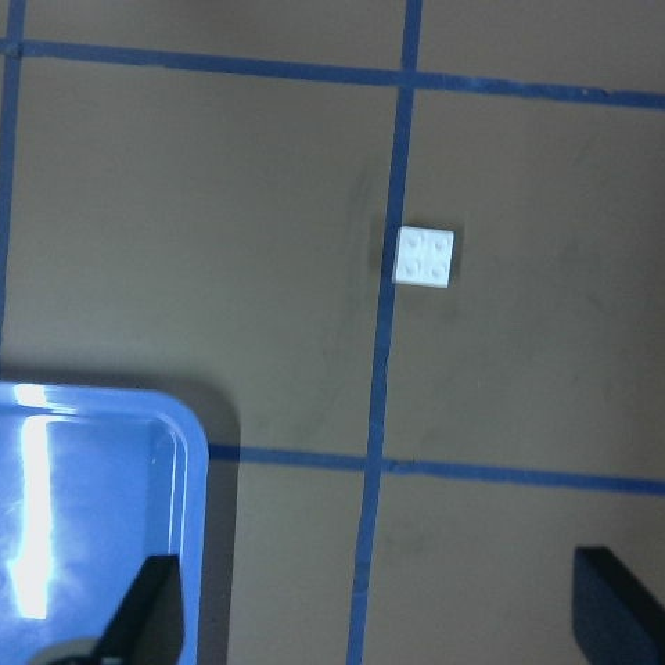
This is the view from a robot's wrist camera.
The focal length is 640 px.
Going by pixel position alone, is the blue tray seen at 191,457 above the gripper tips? Yes.
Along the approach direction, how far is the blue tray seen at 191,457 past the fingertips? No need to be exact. Around 21 cm.
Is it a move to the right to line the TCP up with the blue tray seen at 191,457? No.
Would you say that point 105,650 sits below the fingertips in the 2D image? Yes.
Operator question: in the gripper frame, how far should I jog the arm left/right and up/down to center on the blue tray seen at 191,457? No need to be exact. Left by 9 cm; down by 4 cm.
